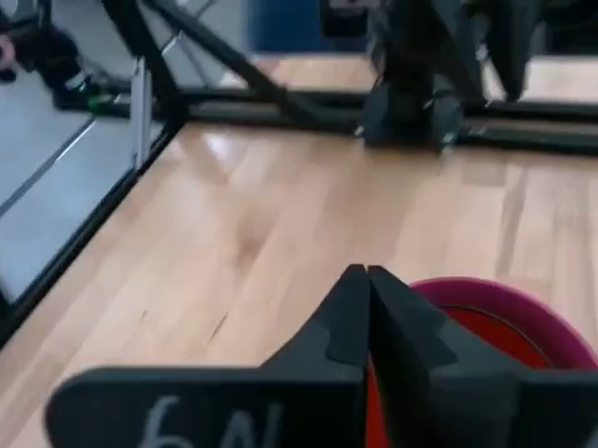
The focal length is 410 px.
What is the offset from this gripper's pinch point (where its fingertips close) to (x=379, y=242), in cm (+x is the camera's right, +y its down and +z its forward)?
(7.0, 0.1, 31.8)

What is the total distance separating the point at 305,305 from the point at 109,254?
26.7 cm

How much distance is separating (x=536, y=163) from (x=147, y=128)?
0.520 metres

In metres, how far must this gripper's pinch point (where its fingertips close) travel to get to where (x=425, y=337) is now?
0.042

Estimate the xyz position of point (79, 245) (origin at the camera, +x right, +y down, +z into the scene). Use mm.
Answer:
(-279, 28, 526)

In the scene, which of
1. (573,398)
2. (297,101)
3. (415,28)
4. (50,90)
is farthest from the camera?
(50,90)

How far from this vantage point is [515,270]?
37.1 cm

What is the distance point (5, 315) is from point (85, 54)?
479mm

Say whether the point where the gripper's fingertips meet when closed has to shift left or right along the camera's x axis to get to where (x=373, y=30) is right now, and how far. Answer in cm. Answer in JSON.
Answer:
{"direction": "right", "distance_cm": 3.4}

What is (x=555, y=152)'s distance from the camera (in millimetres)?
448

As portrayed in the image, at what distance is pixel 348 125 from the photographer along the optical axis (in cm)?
53.8

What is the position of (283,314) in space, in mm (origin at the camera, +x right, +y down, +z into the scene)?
(-14, 89, 400)

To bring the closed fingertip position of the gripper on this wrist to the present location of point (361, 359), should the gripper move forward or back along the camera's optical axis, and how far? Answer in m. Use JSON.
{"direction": "back", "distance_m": 0.050}

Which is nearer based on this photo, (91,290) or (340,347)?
(340,347)

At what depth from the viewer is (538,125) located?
1.537ft

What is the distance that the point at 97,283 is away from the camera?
18.99 inches

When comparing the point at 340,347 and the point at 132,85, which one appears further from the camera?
the point at 132,85

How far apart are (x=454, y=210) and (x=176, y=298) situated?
315mm

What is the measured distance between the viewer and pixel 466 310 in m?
0.252

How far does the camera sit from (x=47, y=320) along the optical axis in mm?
462

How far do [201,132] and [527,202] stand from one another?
0.463 metres

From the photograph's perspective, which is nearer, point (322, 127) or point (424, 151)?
point (424, 151)

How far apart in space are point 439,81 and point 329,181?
173 mm

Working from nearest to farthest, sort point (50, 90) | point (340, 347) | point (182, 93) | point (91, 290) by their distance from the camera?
1. point (340, 347)
2. point (91, 290)
3. point (182, 93)
4. point (50, 90)

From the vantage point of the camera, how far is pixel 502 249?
38.8cm

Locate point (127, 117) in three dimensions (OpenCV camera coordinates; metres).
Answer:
(-0.286, -0.179, 0.688)

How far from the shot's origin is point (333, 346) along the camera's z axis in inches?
2.53
